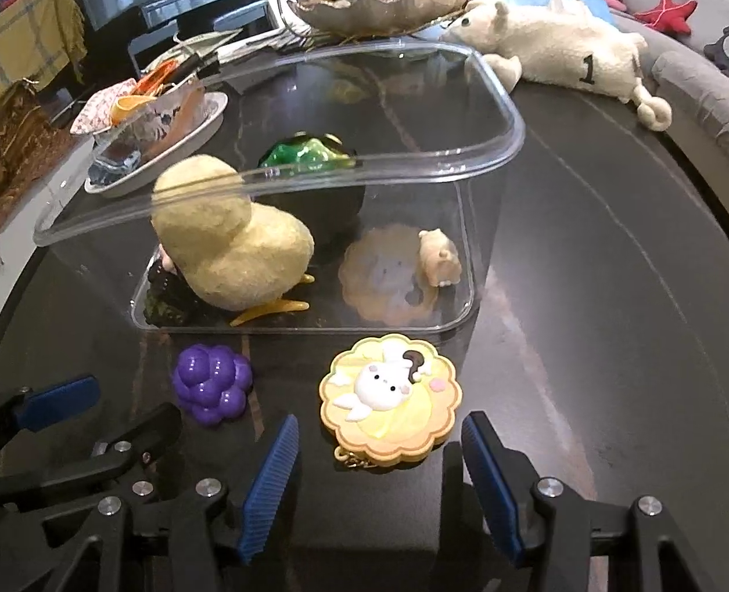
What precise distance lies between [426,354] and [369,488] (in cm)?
6.1

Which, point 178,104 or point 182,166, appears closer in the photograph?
point 182,166

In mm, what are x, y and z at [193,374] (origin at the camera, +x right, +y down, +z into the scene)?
(-74, 33, 140)

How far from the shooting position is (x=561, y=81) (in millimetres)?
325

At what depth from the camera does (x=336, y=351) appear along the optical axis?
168 mm

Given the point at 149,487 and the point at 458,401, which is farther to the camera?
the point at 458,401

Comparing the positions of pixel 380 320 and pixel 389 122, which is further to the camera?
pixel 389 122

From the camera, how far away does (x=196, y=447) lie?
14.8 centimetres

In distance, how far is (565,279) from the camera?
17.3 cm

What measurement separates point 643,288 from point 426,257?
5.66 inches

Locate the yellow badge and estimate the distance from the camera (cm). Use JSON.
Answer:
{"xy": [390, 403], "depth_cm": 13.3}

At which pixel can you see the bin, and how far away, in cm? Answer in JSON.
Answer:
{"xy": [483, 217], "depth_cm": 11.2}

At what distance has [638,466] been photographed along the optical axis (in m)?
0.11

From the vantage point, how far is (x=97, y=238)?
123 millimetres

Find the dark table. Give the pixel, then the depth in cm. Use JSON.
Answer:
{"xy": [622, 304], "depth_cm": 15.8}

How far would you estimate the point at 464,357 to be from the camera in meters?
0.16

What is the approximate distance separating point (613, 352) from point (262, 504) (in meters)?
0.17

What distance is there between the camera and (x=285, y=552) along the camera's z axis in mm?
115

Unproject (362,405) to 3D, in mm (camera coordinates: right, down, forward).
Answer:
(-1, 42, 134)

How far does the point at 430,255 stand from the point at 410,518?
0.10m
